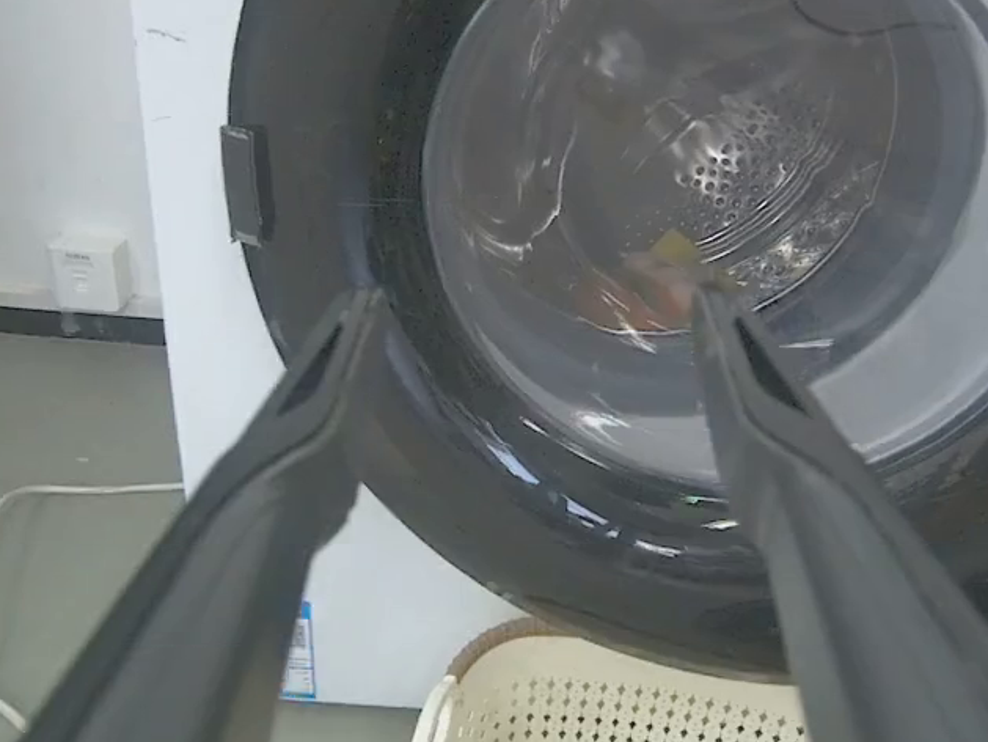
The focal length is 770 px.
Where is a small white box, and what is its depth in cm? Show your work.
Position in the image: (90, 277)
Edge pixels: (89, 228), (89, 313)
Size in pixels = 313 − 228 = 85 px
Real size ≈ 12.4 cm
Distance = focal length × real size ÷ size in pixels = 770 × 12.4 ÷ 85 = 112.3 cm
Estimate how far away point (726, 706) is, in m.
0.558
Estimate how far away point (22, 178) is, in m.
1.029
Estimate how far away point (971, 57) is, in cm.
40.2
